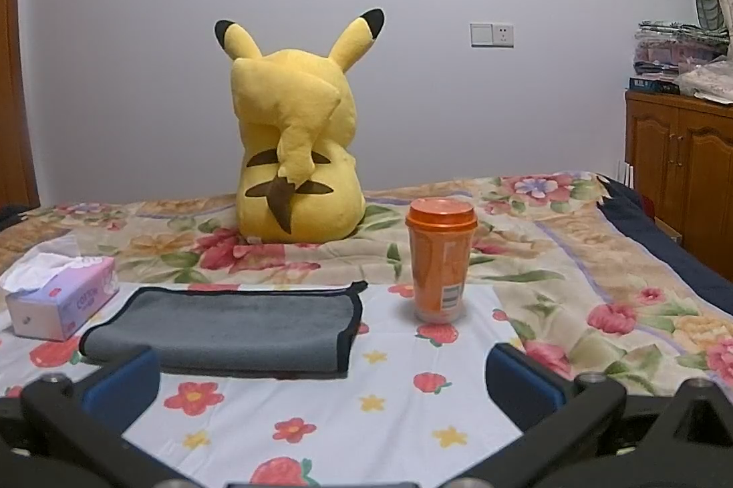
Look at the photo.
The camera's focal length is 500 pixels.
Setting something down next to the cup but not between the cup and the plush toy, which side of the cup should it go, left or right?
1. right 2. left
1.
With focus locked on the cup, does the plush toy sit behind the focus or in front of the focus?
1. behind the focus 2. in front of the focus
1.
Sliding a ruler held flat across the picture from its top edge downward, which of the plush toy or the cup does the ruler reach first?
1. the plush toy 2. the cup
1.
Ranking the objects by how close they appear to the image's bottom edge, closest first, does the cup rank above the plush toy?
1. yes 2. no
1.
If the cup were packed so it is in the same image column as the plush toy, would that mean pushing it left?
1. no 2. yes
2.
